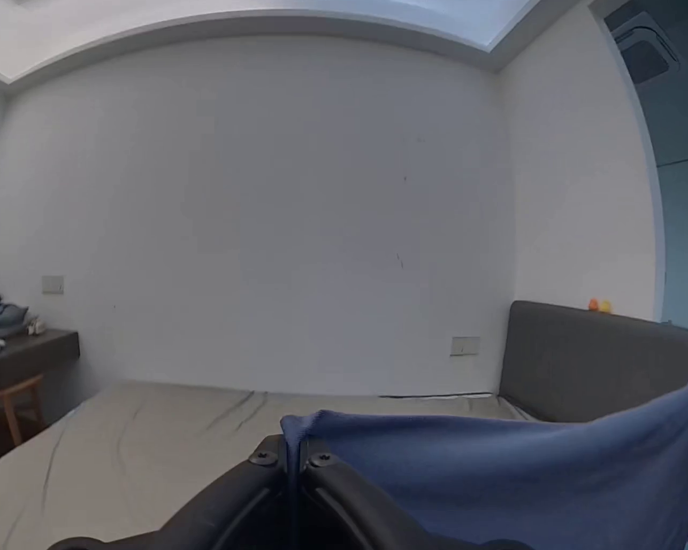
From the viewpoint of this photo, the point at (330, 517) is 6 cm away.
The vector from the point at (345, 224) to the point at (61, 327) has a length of 157 cm.
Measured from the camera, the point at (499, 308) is 149 cm away.
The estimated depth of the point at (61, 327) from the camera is 111 cm.
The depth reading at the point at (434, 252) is 143 cm.
